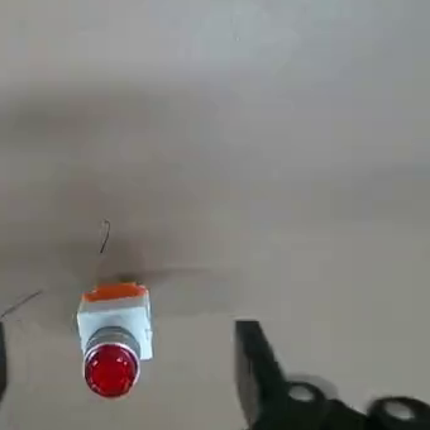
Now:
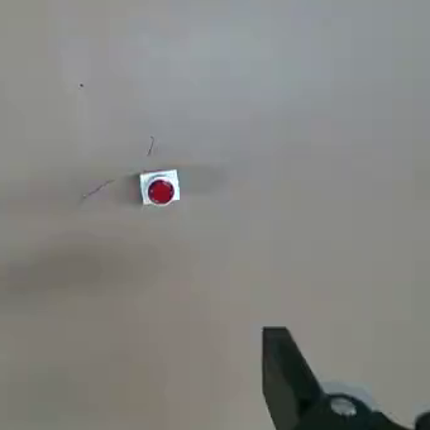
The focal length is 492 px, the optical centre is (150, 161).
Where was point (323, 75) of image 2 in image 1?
[420, 111]
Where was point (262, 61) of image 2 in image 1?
[310, 85]
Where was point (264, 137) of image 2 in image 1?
[309, 221]
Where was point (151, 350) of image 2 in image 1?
out of view
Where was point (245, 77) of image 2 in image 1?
[278, 115]
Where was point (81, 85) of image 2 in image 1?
out of view
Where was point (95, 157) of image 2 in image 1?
[7, 256]
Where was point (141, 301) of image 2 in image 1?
out of view
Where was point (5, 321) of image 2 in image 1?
out of view
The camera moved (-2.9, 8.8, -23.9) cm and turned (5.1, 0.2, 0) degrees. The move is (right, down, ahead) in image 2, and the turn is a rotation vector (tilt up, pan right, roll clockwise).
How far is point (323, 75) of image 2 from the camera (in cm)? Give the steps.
Match in image 1: (420, 111)
Lens distortion: small
Corrected for the turn = (420, 111) rotated by (-5.1, -0.2, 0) degrees = (416, 155)
Shift in x = 416 - 323 = 93 px
Pixels from centre = 416 - 150 = 266 px
Depth = (focal length * move right - pixels from centre * move ahead) / shift = (492 * (-2.9) - 266 * (-23.9)) / 93 = (-1426.8 - (-6357.4)) / 93 = 4930.6 / 93 = 53.0 cm
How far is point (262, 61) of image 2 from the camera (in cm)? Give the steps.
Match in image 1: (310, 85)
Lens distortion: small
Corrected for the turn = (310, 85) rotated by (-5.1, -0.2, 0) degrees = (307, 129)
Shift in y = 129 - 61 = 68 px
Pixels from centre = 129 - 161 = -32 px
Depth = (focal length * move down - pixels from centre * move ahead) / shift = (492 * 8.8 - (-32) * (-23.9)) / 68 = (4329.6 - 764.8) / 68 = 3564.8 / 68 = 52.4 cm
